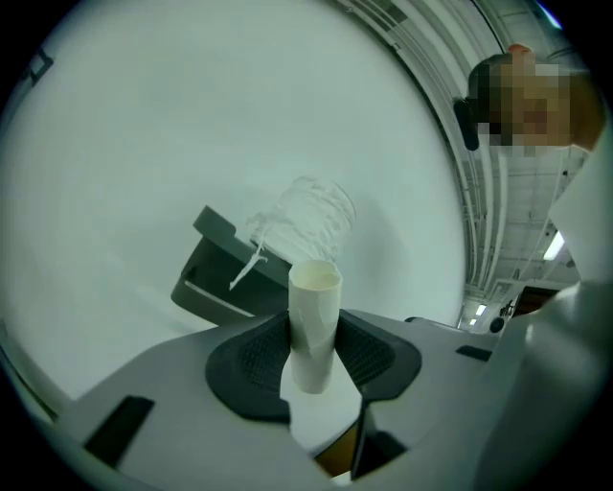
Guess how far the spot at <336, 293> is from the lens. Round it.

Close to 8 cm.

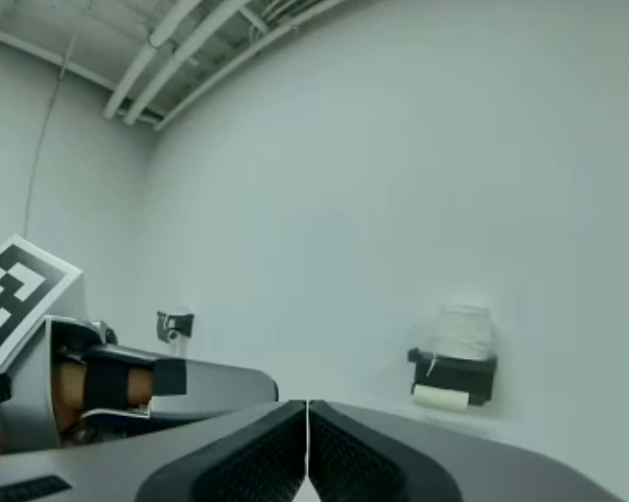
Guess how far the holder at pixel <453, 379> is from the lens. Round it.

Close to 44 cm.

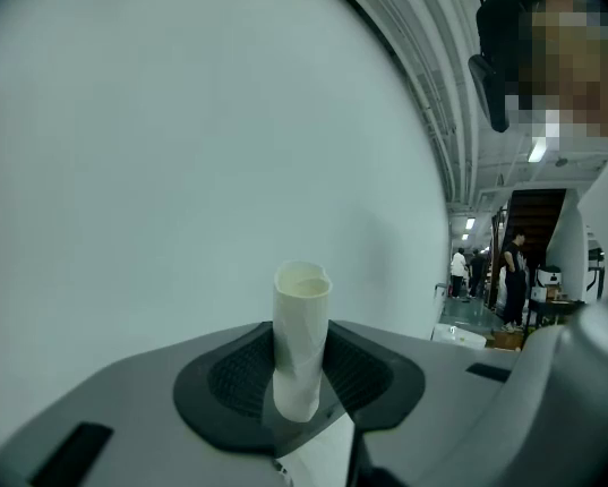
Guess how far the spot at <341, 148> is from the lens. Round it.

Close to 25 cm.

